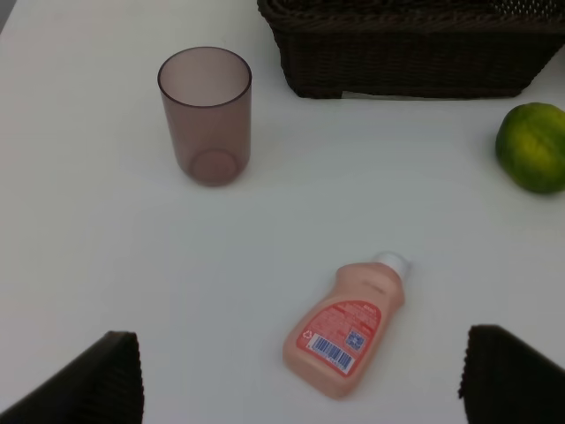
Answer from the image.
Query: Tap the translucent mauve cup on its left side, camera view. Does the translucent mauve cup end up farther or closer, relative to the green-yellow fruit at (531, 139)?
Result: closer
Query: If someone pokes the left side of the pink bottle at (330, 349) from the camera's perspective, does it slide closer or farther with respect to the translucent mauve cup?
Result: farther
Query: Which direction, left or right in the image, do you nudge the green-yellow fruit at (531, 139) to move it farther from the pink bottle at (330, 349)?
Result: right
